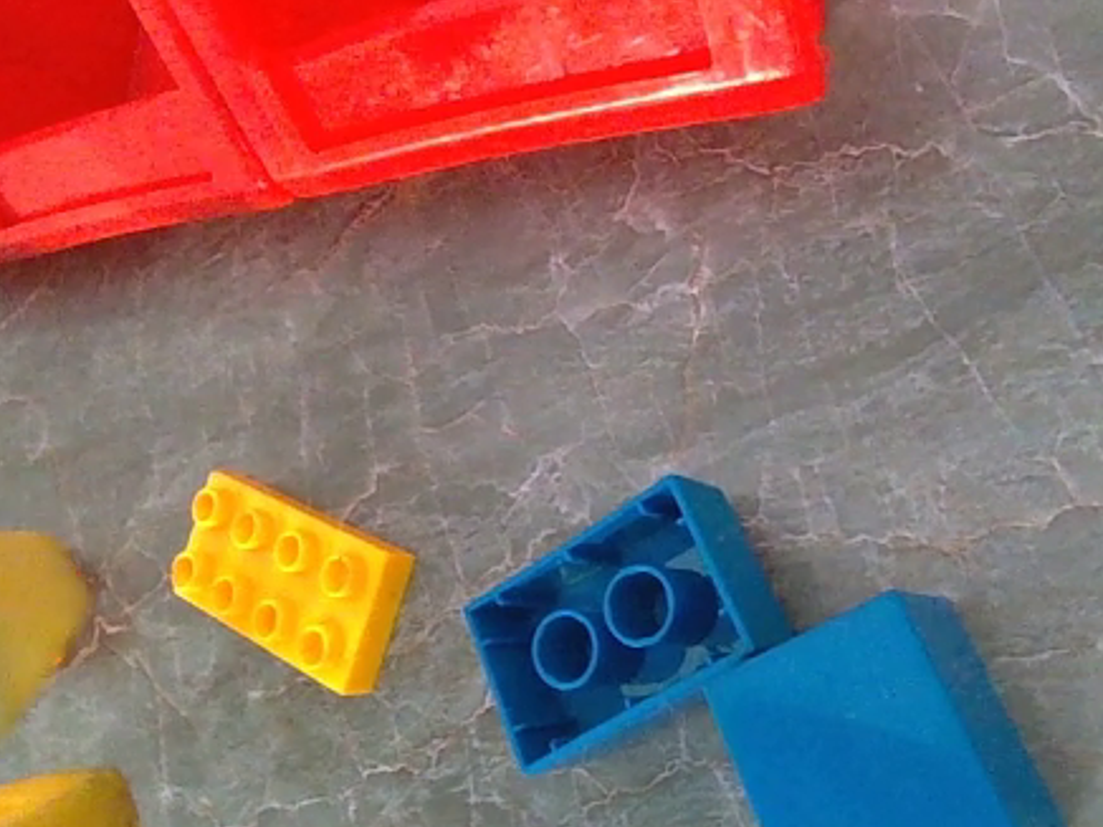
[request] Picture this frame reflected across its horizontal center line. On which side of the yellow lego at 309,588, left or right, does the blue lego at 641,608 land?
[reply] right
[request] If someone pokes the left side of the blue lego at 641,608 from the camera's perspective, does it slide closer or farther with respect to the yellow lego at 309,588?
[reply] farther
